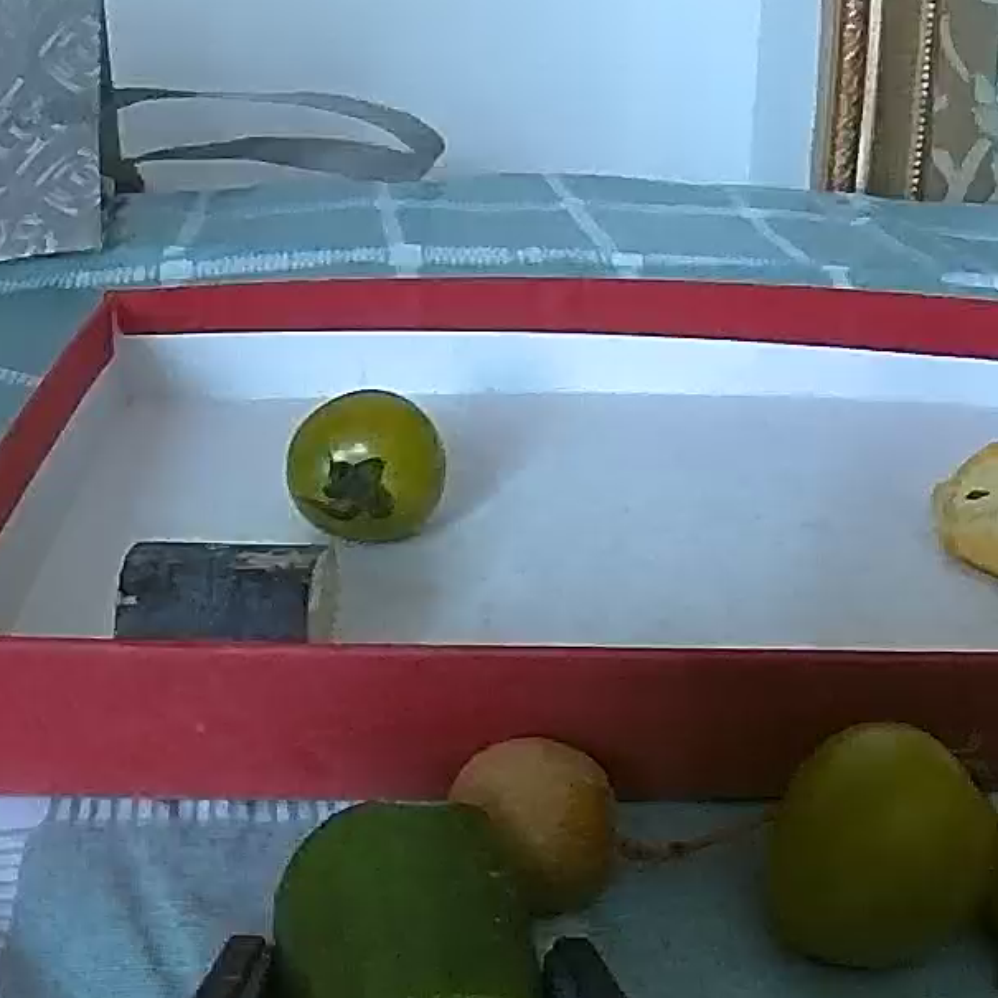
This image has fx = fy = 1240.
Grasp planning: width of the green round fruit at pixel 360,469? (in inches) 1.4
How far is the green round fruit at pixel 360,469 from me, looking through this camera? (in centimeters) 25.7
